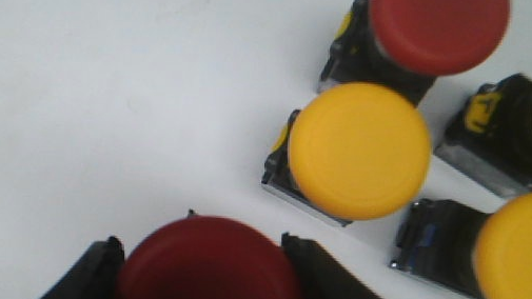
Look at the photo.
Operator: From where this photo was taken, how far away is the white table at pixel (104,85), in cm?
Robot: 22.6 cm
Operator: Teleop here, how wide is the yellow button so I can set the jaws, in cm?
Robot: 3.9 cm
Operator: The yellow button is how far from the camera, in cm?
Robot: 14.2 cm
